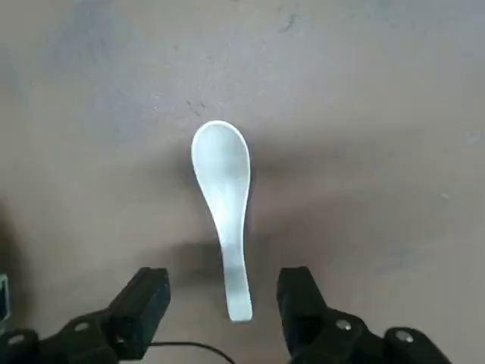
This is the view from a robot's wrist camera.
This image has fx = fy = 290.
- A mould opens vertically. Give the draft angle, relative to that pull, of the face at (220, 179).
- 88°
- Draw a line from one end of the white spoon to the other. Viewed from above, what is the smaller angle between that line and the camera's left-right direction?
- 84°
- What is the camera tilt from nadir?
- 11°
